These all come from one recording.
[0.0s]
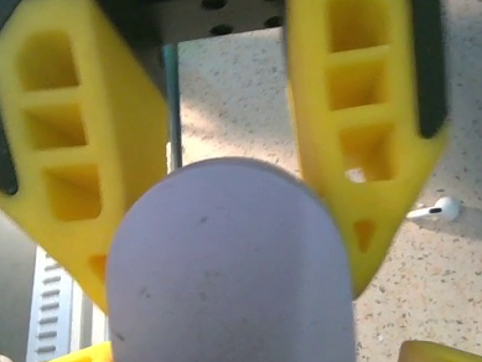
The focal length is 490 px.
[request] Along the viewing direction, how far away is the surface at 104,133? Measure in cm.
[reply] The depth is 8.7 cm.
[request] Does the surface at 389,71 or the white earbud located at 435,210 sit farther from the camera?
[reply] That's the white earbud located at 435,210.
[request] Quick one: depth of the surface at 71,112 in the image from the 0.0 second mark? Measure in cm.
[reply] I'd say 8.9 cm.
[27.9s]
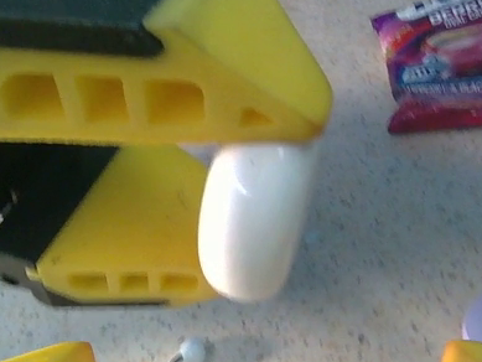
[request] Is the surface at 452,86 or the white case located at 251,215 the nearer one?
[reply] Closer: the white case located at 251,215
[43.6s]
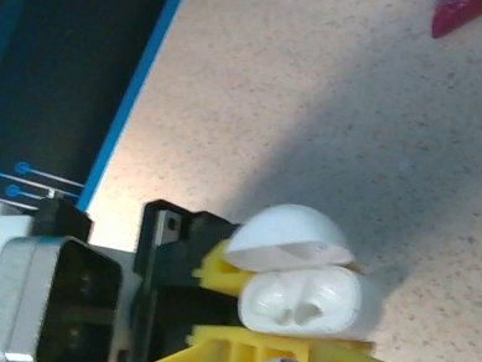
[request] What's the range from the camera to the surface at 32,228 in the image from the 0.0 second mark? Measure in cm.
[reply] It's 8.9 cm away.
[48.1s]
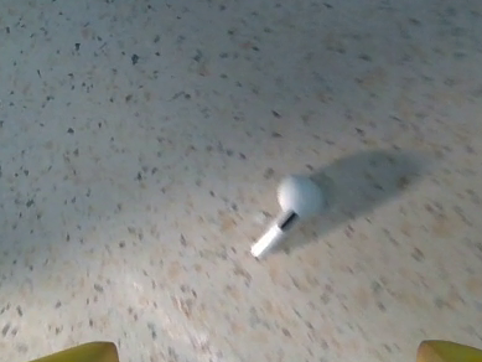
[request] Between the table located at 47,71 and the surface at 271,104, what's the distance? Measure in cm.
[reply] Around 10.0 cm, point to point.
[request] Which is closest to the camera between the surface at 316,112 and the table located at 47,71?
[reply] The surface at 316,112.
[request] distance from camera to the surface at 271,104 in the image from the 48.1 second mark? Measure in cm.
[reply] It's about 18.1 cm away.
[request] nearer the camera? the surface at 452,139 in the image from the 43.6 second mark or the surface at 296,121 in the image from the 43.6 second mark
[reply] I'd say the surface at 452,139 in the image from the 43.6 second mark.
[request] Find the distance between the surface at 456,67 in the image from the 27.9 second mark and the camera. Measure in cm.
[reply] That's 31.0 cm.
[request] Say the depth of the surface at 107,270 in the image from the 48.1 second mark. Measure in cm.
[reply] Depth: 19.4 cm.
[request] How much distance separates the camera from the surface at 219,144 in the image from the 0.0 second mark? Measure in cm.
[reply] Around 39.6 cm.
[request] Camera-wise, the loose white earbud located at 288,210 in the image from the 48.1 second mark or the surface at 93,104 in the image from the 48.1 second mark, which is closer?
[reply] That's the loose white earbud located at 288,210 in the image from the 48.1 second mark.
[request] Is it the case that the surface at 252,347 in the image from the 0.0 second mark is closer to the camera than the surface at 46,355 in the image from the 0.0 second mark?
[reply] yes
